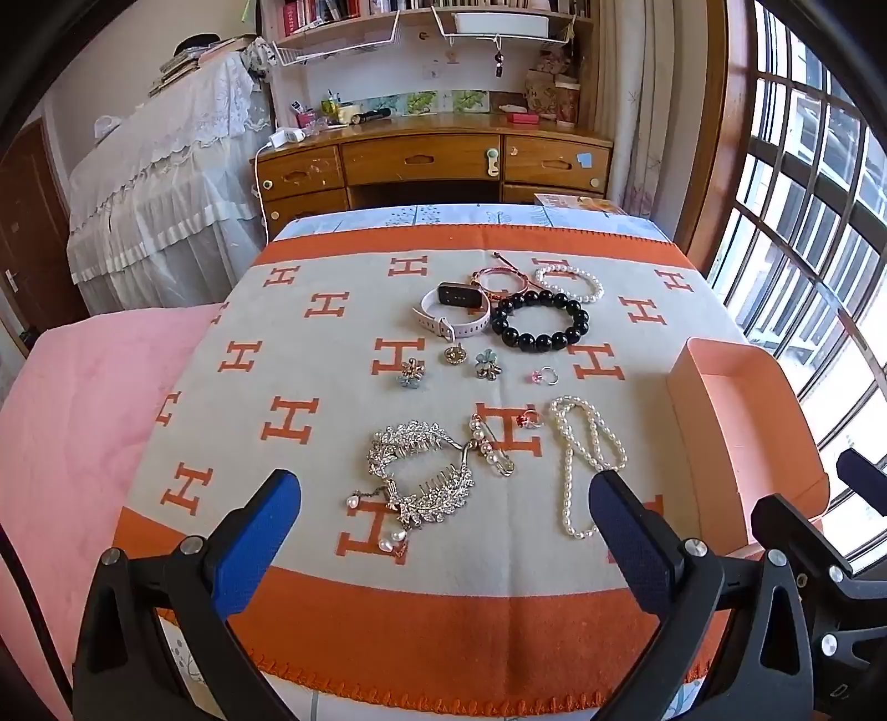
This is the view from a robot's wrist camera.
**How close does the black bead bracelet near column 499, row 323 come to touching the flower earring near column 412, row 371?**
7.5 centimetres

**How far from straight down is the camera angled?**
43°

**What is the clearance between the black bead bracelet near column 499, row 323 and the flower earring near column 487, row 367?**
2.5 centimetres

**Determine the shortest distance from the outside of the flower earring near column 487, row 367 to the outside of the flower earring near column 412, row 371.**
4.4 centimetres

